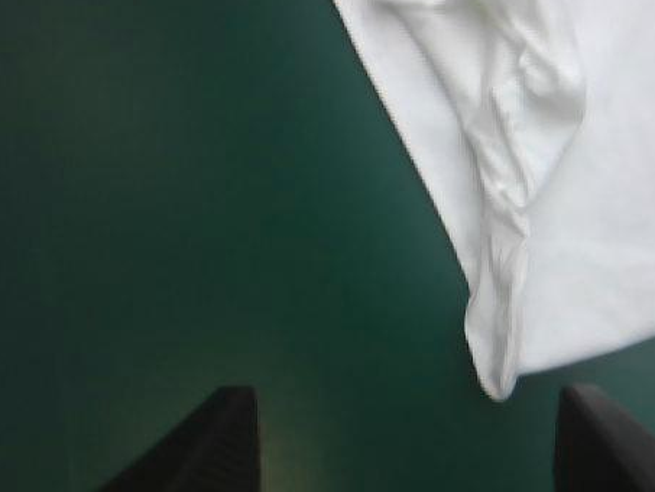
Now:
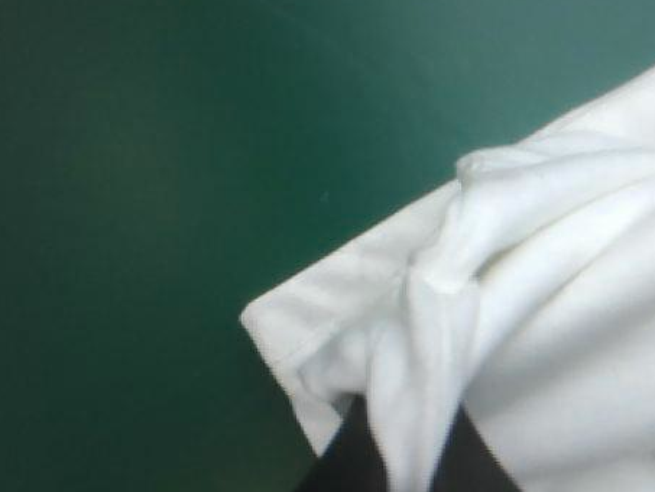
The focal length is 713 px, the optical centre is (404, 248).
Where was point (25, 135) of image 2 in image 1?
out of view
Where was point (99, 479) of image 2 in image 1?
[207, 95]
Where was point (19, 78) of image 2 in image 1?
out of view
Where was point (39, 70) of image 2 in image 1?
out of view
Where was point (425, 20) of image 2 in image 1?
out of view
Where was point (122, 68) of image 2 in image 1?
out of view
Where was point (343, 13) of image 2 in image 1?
out of view
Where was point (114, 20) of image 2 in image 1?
out of view
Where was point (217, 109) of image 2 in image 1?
out of view
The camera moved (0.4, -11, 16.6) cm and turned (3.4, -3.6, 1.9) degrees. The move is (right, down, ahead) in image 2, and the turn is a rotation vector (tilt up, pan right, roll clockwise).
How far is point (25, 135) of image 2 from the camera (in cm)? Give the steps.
In image 1: out of view, so can't triangulate
Depth ≈ 21.4 cm
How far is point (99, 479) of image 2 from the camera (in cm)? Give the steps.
In image 1: (207, 95)
Lens distortion: small
Without the rotation = (207, 95) rotated by (-3.4, 3.6, -1.9) degrees = (252, 146)
Parallax in y = 146 - 479 = -333 px
Pixels from centre = 146 - 248 = -102 px
Depth = (focal length · move down - pixels from centre · move ahead) / parallax = (713 · (-11) - (-102) · 16.6) / (-333) = (-7843 - (-1693.2)) / (-333) = -6149.8 / (-333) = 18.5 cm
